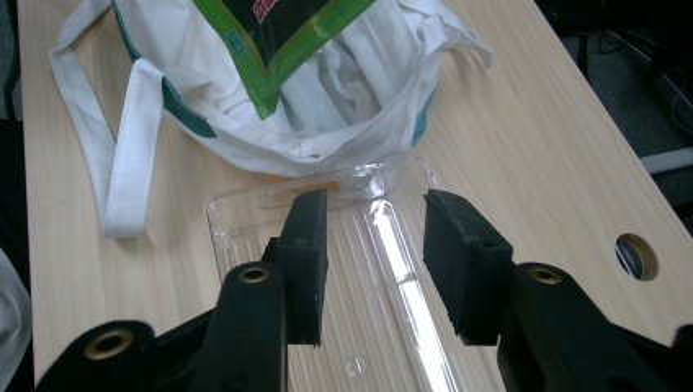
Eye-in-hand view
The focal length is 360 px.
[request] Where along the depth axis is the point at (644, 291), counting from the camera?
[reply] 344 millimeters
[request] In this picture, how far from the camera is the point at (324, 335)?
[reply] 274 millimeters
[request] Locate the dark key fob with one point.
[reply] The camera can't see the dark key fob from here.
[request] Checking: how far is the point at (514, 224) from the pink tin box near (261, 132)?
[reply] I can't answer that: there isn't a pink tin box in the photo.
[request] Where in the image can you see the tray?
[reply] (244, 221)
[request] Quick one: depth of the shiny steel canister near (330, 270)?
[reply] I can't spot any shiny steel canister.
